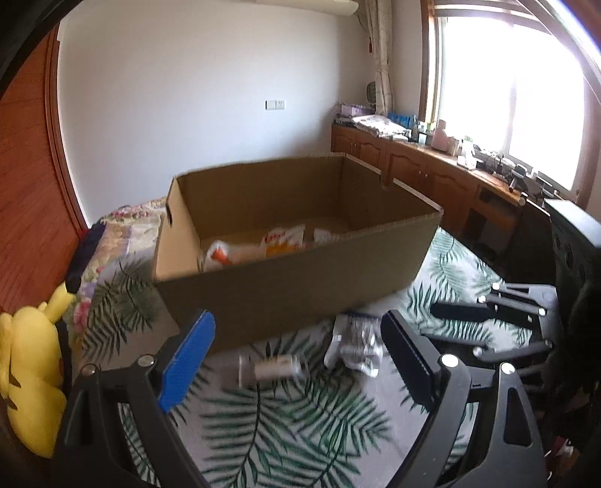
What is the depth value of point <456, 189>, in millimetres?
Point <456, 189> sits about 1092 millimetres away.
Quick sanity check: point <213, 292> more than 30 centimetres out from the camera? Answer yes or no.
No
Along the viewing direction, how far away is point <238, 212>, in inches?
The camera is 15.1 inches from point <238, 212>.
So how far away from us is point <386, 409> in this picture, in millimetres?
It's about 173 millimetres away.
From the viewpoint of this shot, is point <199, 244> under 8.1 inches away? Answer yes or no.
No
